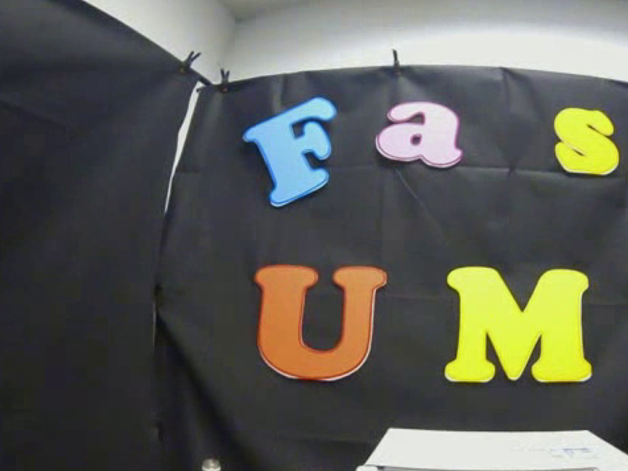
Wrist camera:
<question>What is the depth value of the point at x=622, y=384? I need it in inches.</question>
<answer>26.2 inches</answer>
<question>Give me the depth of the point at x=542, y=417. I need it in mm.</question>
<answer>704 millimeters</answer>
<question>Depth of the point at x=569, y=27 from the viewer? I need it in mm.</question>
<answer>1076 millimeters</answer>
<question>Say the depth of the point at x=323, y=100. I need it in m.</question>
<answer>1.152 meters</answer>
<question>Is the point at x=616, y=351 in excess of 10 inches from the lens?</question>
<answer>yes</answer>
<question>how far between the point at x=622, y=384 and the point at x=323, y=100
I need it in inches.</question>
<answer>43.7 inches</answer>
